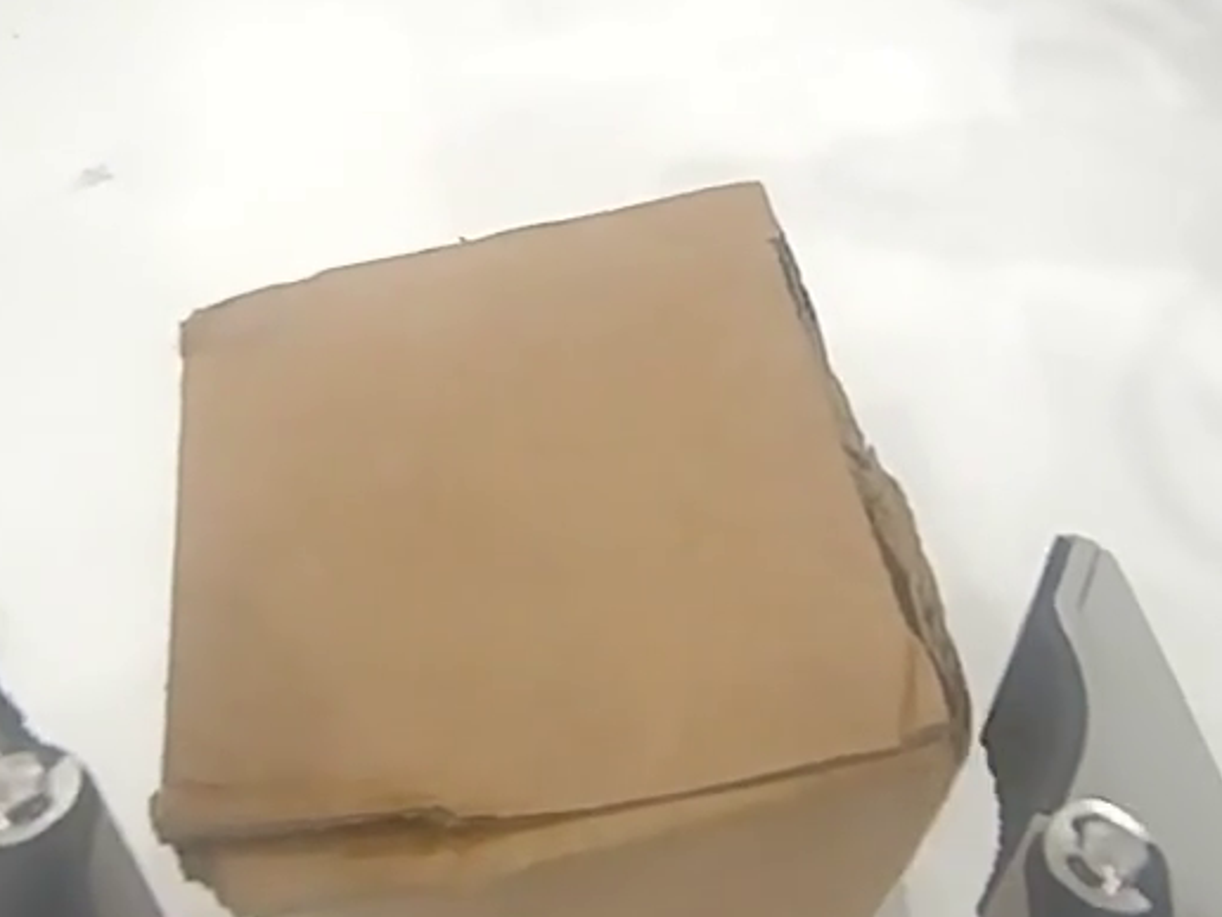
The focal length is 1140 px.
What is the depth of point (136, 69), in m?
0.323
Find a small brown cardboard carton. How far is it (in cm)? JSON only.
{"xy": [571, 697], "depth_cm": 11.4}
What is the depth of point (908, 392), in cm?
23.4
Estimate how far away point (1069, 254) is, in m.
0.250
